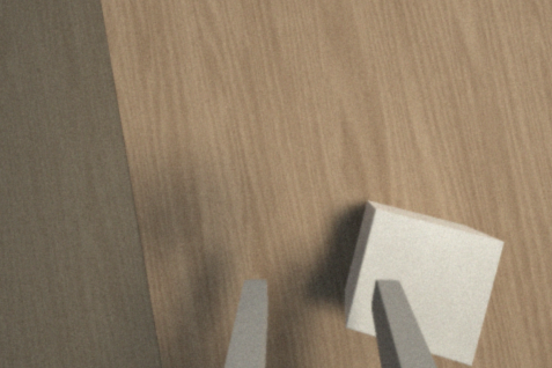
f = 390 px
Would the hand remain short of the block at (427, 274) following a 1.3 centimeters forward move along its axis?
Yep

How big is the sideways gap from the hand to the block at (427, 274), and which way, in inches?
right by 1.9

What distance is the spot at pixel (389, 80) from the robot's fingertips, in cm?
13.4

